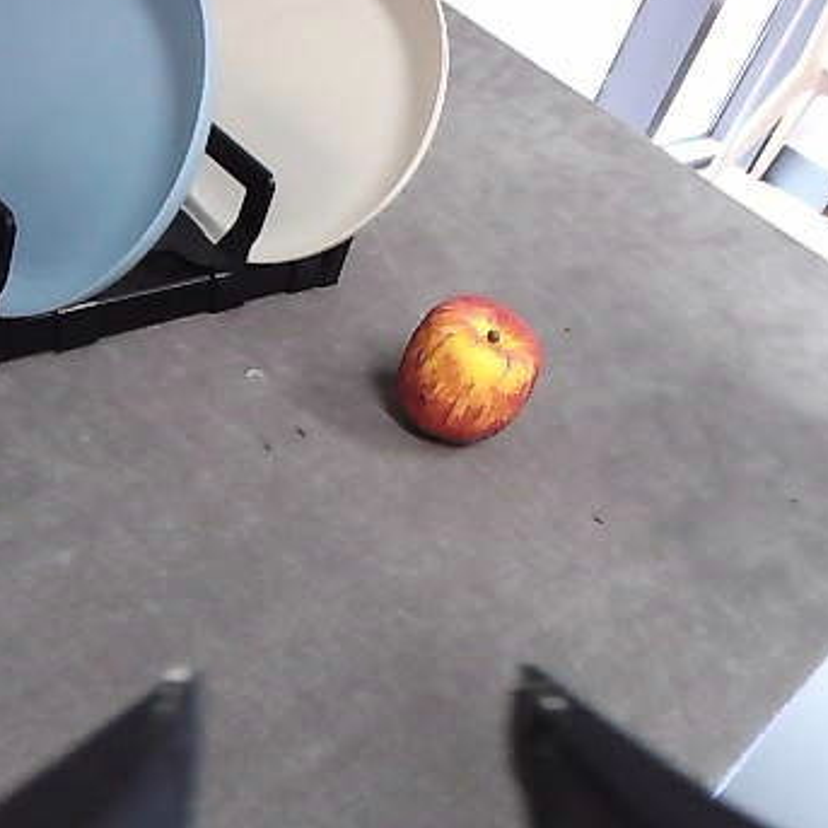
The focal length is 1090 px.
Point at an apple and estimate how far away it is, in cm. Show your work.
Position in the image: (471, 363)
Opposite edges: (435, 439), (501, 307)
Apparent span = sqrt((501 - 435)**2 + (439 - 307)**2) = 148 px
Real span ~ 7.7 cm
Distance from the camera = focal length * real span / apparent span = 1090 * 7.7 / 148 = 56.7 cm
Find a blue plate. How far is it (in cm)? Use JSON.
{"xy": [63, 30], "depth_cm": 53.7}
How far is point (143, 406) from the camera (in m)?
0.534
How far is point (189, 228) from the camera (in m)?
0.629
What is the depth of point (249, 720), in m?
0.419
